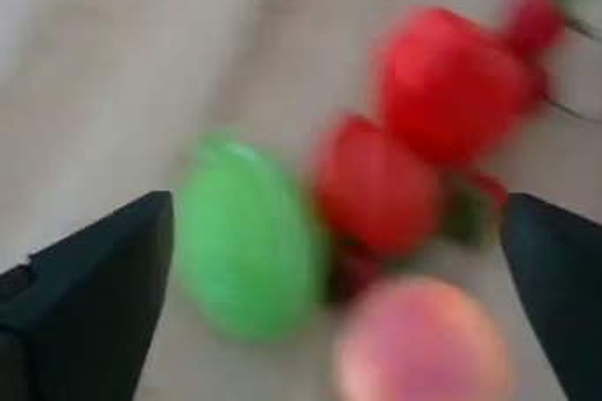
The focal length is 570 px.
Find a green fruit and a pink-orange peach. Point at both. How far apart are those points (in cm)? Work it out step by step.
Green fruit: pixel (249, 262), depth ≈ 18.2 cm
Pink-orange peach: pixel (426, 373), depth ≈ 16.3 cm
Offset in the image plane ≈ 5.8 cm
Depth offset = 18.2 - 16.3 = 1.9 cm
Total distance = √(offset in the image plane² + depth offset²) = √(5.8² + 1.9²) = 6.1 cm
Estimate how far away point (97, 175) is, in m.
0.24
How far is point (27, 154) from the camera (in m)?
0.25
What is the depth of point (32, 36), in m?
0.28
